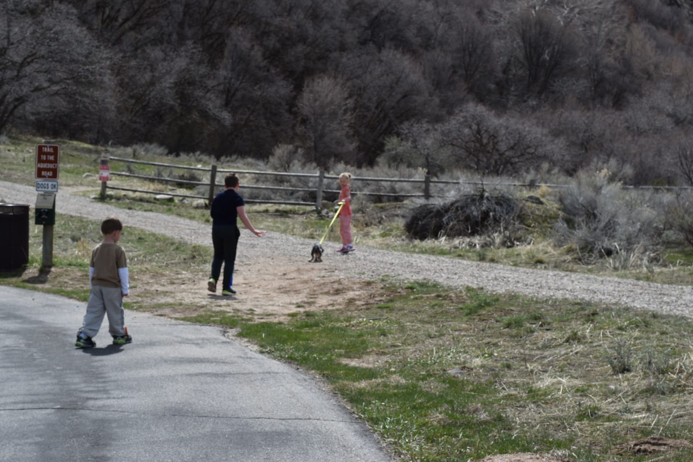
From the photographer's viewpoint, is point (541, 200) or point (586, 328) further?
point (541, 200)

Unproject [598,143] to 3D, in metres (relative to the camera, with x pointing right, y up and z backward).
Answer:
(14.83, 5.13, -49.19)

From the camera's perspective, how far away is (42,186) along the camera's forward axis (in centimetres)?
1286

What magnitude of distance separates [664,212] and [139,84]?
4379 centimetres

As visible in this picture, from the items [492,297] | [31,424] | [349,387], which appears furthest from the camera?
[492,297]

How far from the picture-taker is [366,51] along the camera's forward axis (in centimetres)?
7244

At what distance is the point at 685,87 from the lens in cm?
6462

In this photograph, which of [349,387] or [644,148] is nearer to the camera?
[349,387]

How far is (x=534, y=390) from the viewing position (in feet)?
22.5

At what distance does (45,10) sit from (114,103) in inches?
298

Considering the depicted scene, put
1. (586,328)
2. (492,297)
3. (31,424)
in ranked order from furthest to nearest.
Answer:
(492,297) → (586,328) → (31,424)

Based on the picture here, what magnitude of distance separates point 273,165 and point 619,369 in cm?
3065

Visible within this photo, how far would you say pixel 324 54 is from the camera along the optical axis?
71000mm

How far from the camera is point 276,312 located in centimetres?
1105

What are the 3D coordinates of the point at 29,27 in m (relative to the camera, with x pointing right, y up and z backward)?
(-16.37, 10.50, -43.09)

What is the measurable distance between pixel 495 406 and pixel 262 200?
19.5m

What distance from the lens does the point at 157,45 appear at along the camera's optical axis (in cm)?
6294

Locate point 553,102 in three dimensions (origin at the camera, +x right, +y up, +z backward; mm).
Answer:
(17395, 10753, -70062)

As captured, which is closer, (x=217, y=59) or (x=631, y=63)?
(x=217, y=59)

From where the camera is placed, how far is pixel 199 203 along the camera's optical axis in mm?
24875

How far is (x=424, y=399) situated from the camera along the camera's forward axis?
661 cm

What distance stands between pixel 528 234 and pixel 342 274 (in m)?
6.16

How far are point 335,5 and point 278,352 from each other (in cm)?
7019
